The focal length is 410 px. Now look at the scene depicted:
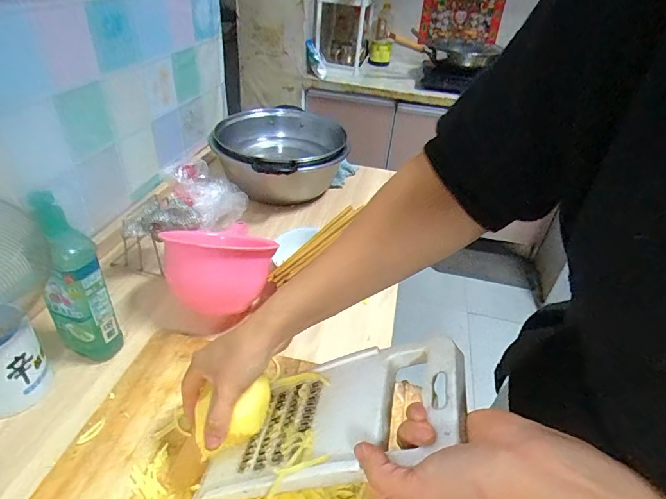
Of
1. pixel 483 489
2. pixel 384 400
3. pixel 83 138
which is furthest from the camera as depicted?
pixel 83 138

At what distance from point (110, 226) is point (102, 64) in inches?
9.86

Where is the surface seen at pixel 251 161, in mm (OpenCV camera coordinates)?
(-145, -158, 727)

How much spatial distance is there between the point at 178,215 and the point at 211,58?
506 mm

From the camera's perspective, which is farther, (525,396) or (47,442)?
(47,442)

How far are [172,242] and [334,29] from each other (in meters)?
1.708

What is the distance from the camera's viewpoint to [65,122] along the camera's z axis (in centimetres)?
57.2

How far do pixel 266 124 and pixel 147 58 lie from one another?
0.287 metres

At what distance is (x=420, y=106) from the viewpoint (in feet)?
5.594

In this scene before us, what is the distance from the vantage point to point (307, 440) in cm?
30.9

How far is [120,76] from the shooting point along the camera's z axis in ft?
2.161

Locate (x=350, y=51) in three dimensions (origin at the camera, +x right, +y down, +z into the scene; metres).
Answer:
(0.079, -0.884, 1.817)

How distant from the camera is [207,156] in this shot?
930 mm

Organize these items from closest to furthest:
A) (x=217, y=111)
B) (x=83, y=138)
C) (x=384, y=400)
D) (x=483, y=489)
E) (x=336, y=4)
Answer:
(x=483, y=489)
(x=384, y=400)
(x=83, y=138)
(x=217, y=111)
(x=336, y=4)

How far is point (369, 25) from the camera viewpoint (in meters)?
1.818

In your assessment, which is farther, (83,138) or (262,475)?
(83,138)

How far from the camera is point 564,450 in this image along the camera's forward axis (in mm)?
211

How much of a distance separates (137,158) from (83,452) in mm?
505

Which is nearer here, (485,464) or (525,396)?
(485,464)

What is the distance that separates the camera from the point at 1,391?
0.420m

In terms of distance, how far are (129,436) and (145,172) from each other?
1.641 feet

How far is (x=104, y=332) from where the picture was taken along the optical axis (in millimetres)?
485

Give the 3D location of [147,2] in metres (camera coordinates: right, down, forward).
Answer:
(-0.303, -0.402, 0.664)
